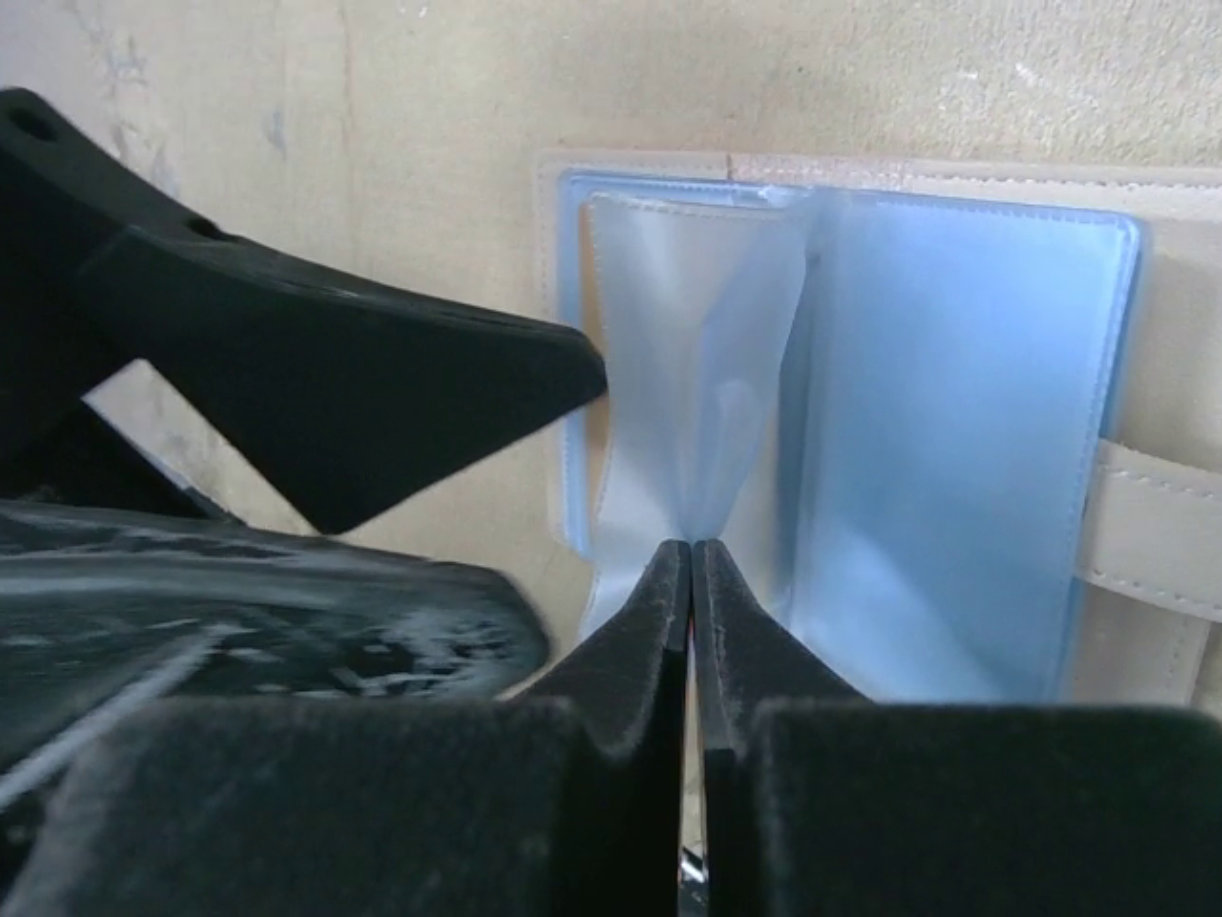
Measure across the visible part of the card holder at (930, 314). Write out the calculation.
True size ≈ 8.5 cm
Edge pixels: (609, 420), (1094, 464)
Apparent size = √((1094 - 609)² + (464 - 420)²) = 487 px
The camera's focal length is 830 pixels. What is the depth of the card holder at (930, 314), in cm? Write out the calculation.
Distance from the camera = focal length × true size / apparent size = 830 × 8.5 / 487 = 14.5 cm
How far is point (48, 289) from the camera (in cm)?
15.0
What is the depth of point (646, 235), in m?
0.145
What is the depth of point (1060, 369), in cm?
13.5
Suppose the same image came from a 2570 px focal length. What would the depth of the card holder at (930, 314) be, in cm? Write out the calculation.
Distance from the camera = focal length × true size / apparent size = 2570 × 8.5 / 487 = 44.9 cm
